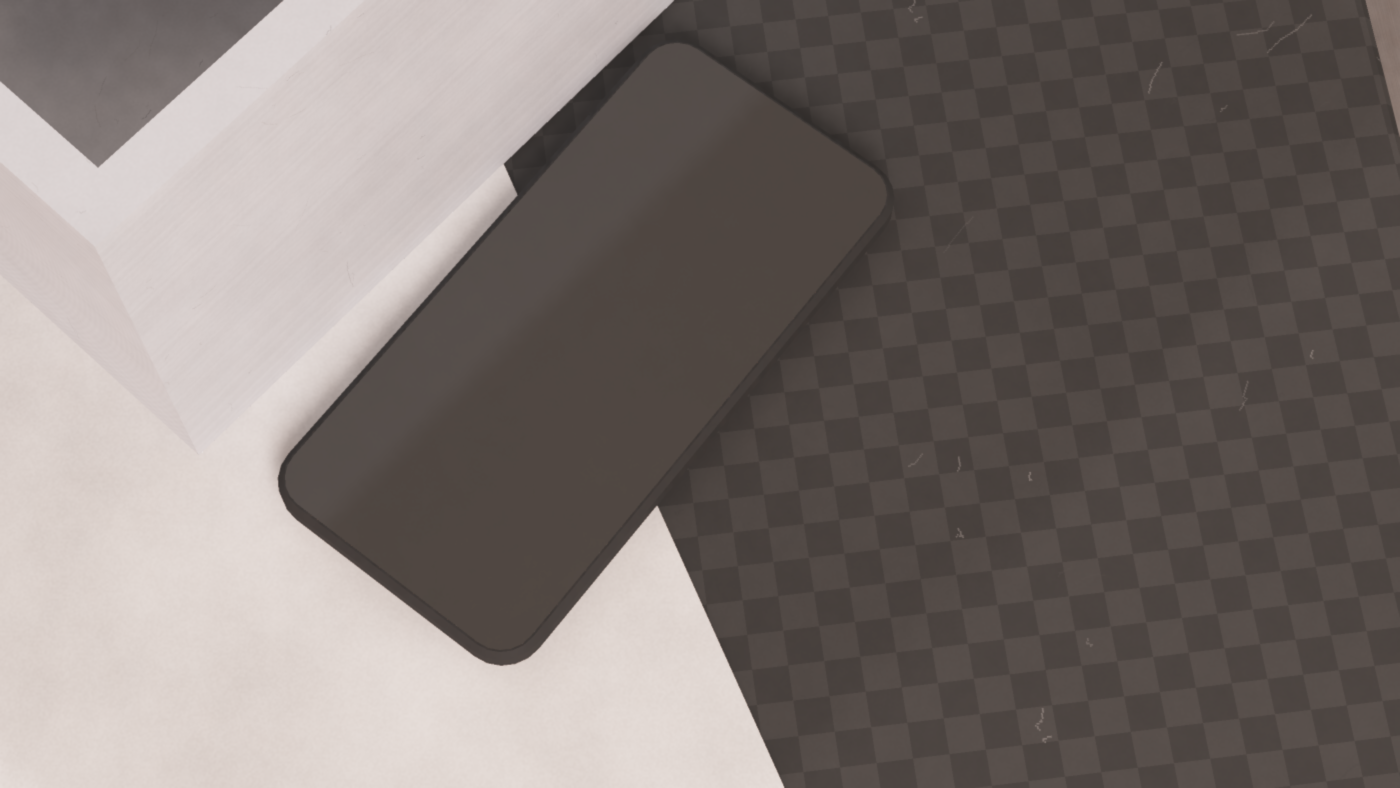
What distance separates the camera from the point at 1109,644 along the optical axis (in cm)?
61.3

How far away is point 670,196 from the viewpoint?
0.646 m

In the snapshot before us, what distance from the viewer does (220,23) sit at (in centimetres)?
66.9

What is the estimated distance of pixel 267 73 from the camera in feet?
1.743

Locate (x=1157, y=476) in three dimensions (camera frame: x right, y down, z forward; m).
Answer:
(0.111, 0.020, 0.629)

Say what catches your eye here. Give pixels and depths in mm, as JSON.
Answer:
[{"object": "phone", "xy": [585, 350], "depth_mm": 630}]

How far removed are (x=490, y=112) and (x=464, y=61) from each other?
0.033 meters

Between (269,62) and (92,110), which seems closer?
(269,62)

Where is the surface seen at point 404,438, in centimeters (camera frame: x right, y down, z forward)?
(-7.1, 1.1, 62.1)

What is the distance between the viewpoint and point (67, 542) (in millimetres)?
620

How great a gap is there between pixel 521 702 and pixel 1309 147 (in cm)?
24.5

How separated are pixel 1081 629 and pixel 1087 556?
18 mm

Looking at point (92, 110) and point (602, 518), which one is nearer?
point (602, 518)

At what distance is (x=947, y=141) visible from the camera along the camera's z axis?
2.171ft

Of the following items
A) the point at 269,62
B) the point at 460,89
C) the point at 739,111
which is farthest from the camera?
the point at 739,111

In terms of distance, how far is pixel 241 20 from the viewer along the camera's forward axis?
2.195ft

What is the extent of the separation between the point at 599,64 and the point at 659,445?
0.350 feet

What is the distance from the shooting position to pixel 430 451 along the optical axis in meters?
0.620
